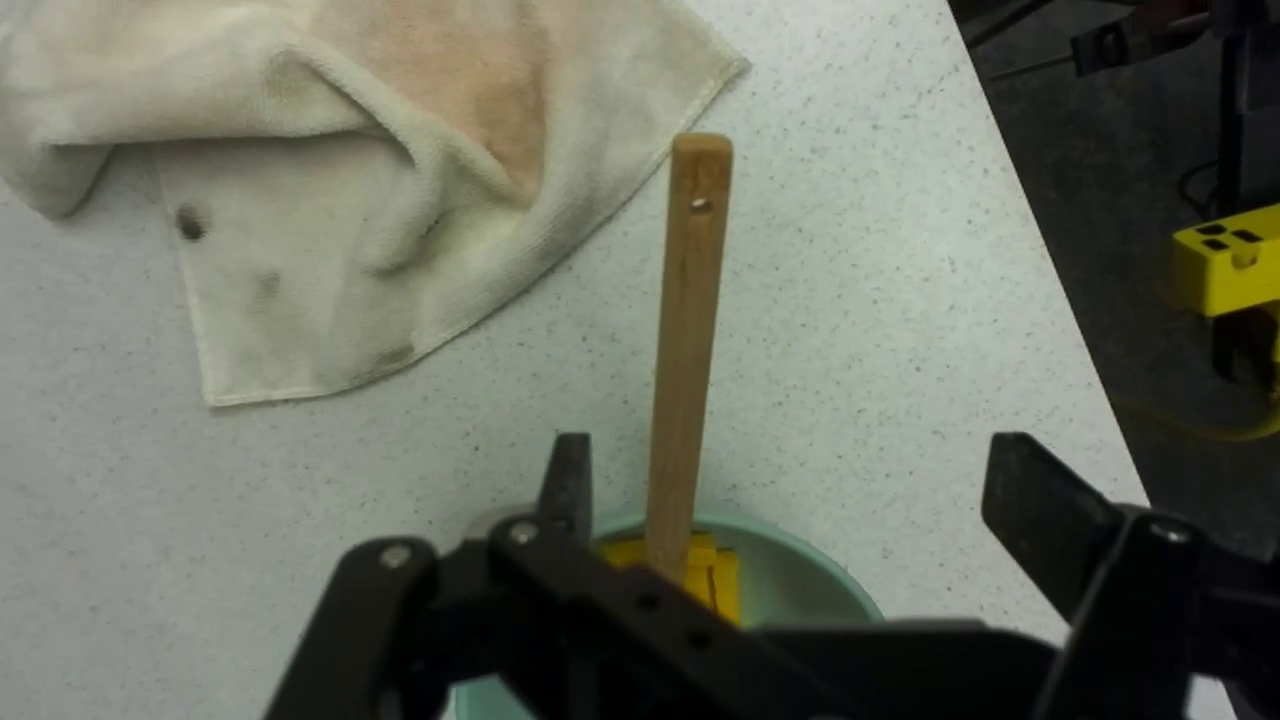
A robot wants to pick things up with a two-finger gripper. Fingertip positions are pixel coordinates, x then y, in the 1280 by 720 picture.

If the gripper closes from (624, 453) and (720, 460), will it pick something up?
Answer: Yes

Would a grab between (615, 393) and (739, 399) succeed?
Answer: Yes

